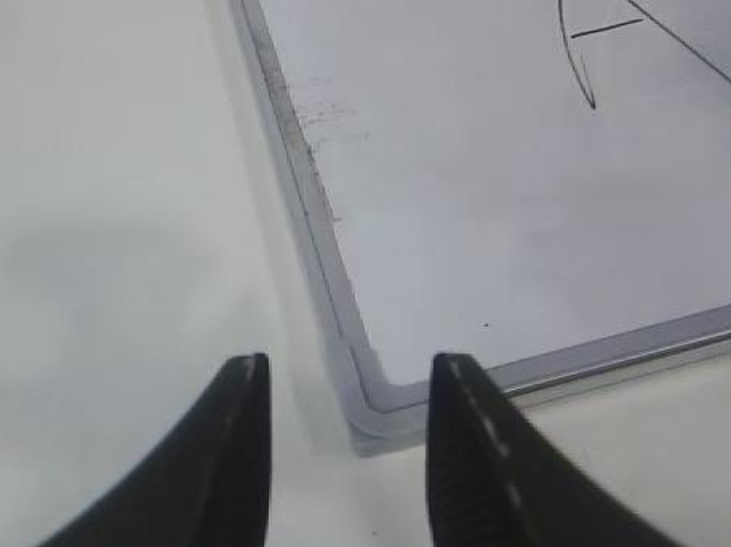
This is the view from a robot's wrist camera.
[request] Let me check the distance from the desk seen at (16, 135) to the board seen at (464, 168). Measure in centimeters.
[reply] 24.9
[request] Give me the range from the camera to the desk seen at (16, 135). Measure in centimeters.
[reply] 43.0
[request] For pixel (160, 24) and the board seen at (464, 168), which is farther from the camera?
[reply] pixel (160, 24)
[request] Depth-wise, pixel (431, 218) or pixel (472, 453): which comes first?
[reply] pixel (472, 453)
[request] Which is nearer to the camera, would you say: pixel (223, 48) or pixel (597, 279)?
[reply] pixel (597, 279)
